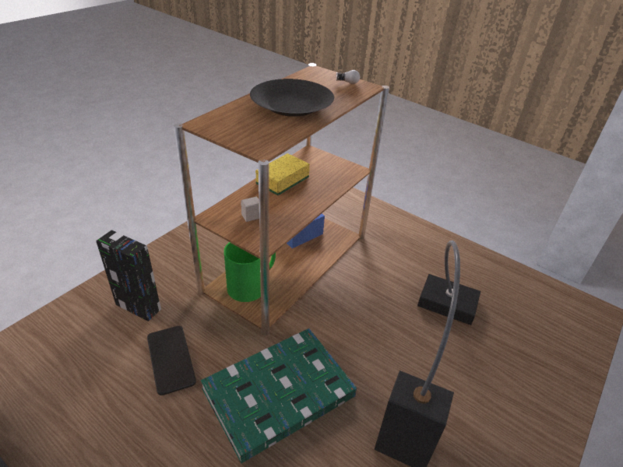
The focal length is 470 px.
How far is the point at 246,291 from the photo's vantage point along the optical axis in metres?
1.006

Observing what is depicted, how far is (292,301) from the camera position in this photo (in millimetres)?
1036

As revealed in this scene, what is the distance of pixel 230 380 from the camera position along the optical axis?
2.785 feet

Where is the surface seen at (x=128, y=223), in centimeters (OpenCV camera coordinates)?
(-84.6, -4.5, 216.6)

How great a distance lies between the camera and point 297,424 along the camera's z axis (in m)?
0.798

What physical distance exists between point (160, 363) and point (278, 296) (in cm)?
28.5

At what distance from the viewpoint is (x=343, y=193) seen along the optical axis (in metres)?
1.018

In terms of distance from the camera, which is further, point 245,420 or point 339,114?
point 339,114

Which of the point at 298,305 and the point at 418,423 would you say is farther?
the point at 298,305

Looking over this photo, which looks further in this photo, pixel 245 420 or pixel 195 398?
pixel 195 398

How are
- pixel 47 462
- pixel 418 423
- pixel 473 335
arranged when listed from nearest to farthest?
pixel 418 423
pixel 47 462
pixel 473 335

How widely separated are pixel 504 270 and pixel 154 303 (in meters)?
0.829

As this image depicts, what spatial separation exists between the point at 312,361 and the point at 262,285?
176 millimetres

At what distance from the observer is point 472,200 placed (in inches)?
97.37

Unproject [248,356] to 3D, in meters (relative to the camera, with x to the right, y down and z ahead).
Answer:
(-0.126, 0.243, 0.925)

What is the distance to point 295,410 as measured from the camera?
811 mm

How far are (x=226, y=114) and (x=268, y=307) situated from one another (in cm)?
37.3

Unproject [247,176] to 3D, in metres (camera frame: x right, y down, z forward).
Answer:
(-0.348, -0.310, 2.532)

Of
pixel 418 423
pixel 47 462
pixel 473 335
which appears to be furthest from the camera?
pixel 473 335

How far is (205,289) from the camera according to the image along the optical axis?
105.0 centimetres

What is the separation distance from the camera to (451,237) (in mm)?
1253

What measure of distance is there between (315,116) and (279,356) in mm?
455

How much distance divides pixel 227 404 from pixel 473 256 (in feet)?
2.362
